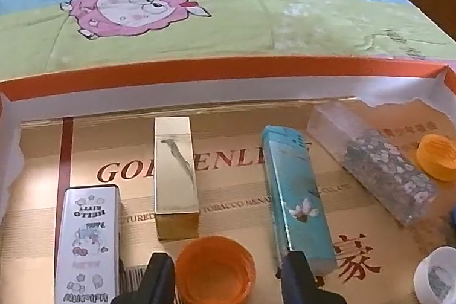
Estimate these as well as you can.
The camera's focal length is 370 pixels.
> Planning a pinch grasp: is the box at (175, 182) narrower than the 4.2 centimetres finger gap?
yes
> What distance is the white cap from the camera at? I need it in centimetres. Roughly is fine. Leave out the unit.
15
